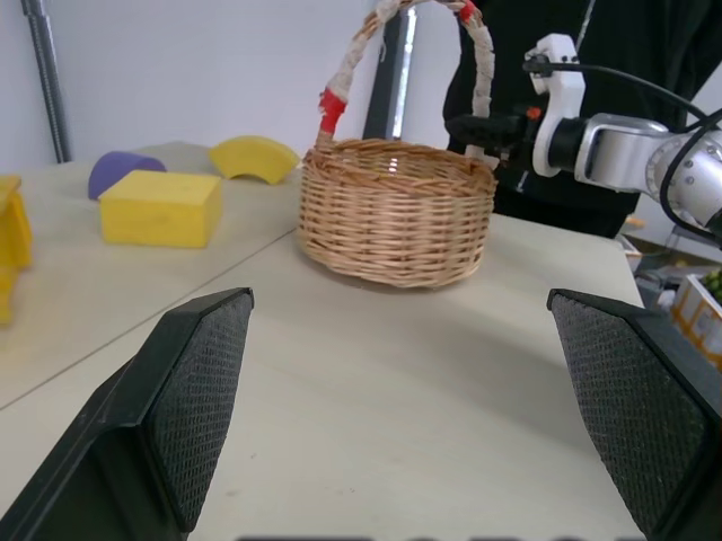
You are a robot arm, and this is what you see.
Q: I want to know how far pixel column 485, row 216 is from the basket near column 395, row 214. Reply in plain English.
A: Just about 11.2cm.
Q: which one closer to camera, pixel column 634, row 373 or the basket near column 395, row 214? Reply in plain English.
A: Pixel column 634, row 373, it seems.
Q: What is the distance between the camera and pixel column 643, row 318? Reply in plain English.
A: The camera is 7.6cm from pixel column 643, row 318.
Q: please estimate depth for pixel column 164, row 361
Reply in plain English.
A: Maybe 6.6cm.
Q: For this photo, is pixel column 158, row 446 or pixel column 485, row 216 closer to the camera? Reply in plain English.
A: The closer one is pixel column 158, row 446.
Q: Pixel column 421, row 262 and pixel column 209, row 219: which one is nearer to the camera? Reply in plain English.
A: Pretty sure it's pixel column 421, row 262.
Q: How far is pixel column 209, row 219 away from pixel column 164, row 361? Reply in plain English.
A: approx 46.0cm
